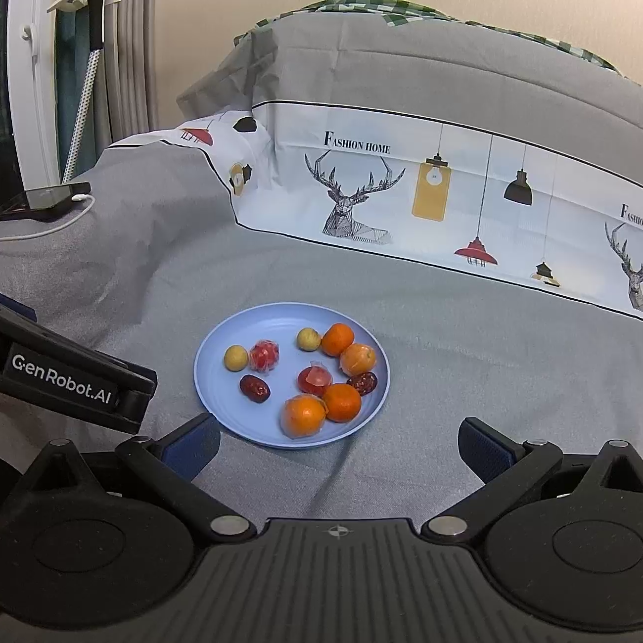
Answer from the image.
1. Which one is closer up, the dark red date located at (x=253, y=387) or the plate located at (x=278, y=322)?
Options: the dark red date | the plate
the dark red date
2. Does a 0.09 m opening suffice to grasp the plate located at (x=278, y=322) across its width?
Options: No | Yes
No
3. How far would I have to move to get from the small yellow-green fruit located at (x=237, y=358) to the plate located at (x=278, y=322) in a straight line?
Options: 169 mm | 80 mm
80 mm
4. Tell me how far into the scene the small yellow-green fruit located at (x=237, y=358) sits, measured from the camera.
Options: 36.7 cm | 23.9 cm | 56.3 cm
36.7 cm
